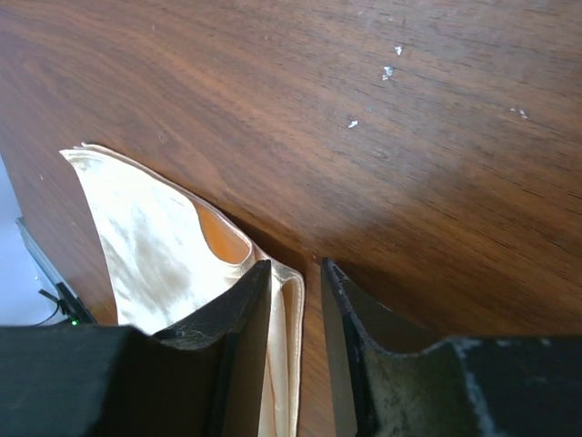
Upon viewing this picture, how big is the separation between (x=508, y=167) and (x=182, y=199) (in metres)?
0.165

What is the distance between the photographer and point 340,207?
0.136m

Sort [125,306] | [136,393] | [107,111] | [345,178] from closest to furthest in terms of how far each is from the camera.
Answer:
[136,393]
[345,178]
[107,111]
[125,306]

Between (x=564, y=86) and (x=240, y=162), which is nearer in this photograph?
(x=564, y=86)

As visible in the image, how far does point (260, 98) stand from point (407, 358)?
12.4cm

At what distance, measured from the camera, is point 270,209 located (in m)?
0.164

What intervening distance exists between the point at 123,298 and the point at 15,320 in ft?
2.293

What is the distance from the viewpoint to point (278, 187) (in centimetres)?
15.5

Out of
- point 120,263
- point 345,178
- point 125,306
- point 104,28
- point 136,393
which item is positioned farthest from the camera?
point 125,306

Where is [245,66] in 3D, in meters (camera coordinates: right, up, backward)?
(-0.021, 0.063, -0.143)

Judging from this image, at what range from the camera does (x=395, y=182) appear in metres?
0.117

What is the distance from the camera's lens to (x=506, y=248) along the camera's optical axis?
0.328 ft

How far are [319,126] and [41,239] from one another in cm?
67.0

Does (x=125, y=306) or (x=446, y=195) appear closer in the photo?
(x=446, y=195)

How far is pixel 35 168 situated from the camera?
45.1 cm

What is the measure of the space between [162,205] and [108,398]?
0.207 meters

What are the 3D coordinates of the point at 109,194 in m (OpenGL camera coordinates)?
(-0.145, 0.023, -0.273)

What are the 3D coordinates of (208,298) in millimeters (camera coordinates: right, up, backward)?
(-56, -46, -222)

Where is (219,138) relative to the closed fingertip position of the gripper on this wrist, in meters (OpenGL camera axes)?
(-0.036, 0.059, -0.022)

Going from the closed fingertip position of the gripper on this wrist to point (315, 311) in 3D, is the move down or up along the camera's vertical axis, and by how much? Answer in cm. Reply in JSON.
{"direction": "down", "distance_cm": 2.4}

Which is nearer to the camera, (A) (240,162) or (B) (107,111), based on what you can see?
(A) (240,162)

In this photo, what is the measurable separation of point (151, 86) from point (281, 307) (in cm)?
13.8

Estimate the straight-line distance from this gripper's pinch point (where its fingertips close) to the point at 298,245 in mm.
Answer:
14

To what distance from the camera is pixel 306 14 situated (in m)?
0.116

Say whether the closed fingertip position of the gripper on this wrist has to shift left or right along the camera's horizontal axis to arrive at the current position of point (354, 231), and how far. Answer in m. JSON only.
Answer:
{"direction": "right", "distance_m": 0.023}

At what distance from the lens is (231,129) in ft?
0.534

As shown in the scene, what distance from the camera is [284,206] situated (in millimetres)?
157
